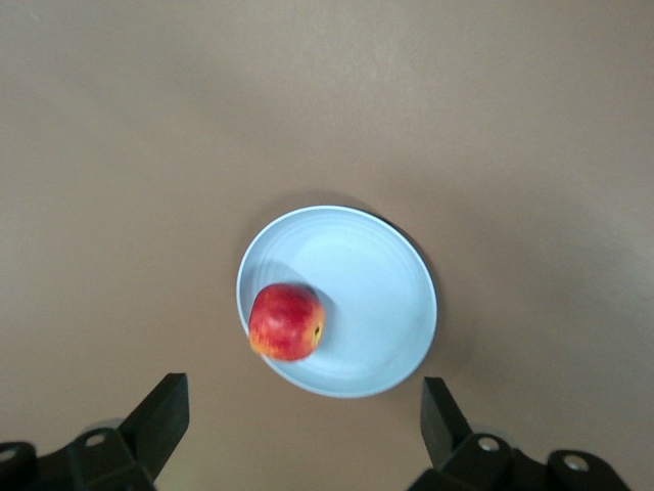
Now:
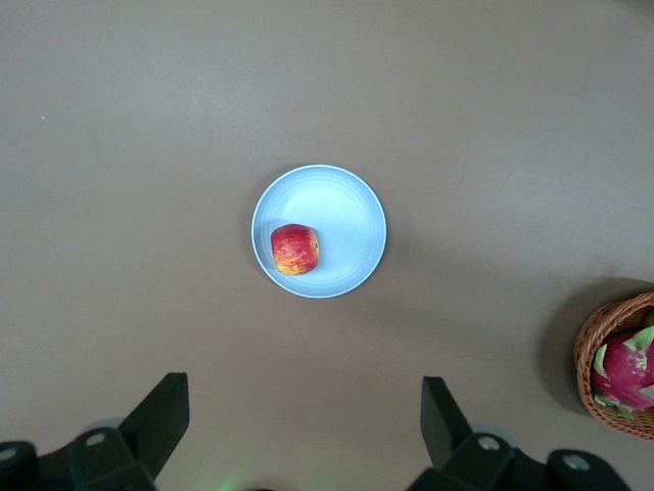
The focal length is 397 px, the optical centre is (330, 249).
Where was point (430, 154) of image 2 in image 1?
[553, 252]
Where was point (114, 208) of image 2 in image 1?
[90, 170]
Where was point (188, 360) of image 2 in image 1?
[136, 379]
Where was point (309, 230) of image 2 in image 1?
[313, 303]
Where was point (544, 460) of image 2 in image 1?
on the gripper
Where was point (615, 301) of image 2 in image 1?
out of view
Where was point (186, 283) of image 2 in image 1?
[152, 294]
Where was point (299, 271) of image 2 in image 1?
[279, 358]
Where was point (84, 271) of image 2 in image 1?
[45, 233]
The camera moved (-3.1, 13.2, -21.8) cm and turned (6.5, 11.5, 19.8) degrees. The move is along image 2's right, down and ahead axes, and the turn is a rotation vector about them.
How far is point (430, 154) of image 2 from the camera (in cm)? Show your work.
Match in image 1: (553, 252)
Lens distortion: small
Without the rotation = (553, 252) rotated by (-6.5, -11.5, -19.8) degrees = (455, 238)
Disparity in y = 238 - 154 = 84 px
Pixels from centre = 238 - 249 = -11 px
Depth = (focal length × move down - pixels from centre × move ahead) / disparity = (397 × 13.2 - (-11) × (-21.8)) / 84 = (5240.4 - 239.8) / 84 = 5000.6 / 84 = 59.5 cm
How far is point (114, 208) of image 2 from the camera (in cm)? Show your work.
Match in image 1: (90, 170)
Lens distortion: small
Without the rotation = (90, 170) rotated by (-6.5, -11.5, -19.8) degrees = (-40, 320)
Disparity in x = -40 - 114 = -154 px
Pixels from centre = -40 - 330 = -370 px
Depth = (focal length × move right - pixels from centre × move ahead) / disparity = (397 × (-3.1) - (-370) × (-21.8)) / (-154) = (-1230.7 - 8066) / (-154) = -9296.7 / (-154) = 60.4 cm
